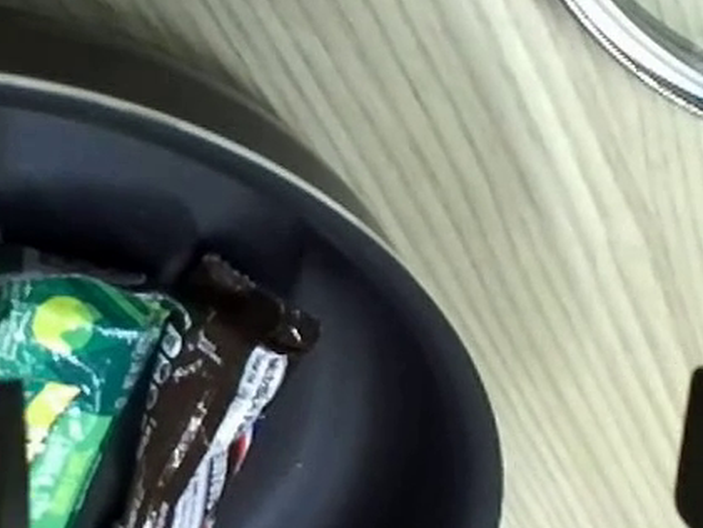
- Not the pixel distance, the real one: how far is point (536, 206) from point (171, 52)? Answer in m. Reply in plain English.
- About 0.104 m apart.
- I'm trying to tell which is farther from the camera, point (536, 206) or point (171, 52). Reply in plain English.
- Farther: point (536, 206)
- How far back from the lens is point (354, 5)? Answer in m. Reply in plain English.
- Roughly 0.272 m from the viewpoint.
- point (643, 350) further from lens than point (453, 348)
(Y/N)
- Y
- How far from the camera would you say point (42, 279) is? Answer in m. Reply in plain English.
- Point (42, 279) sits about 0.276 m away.
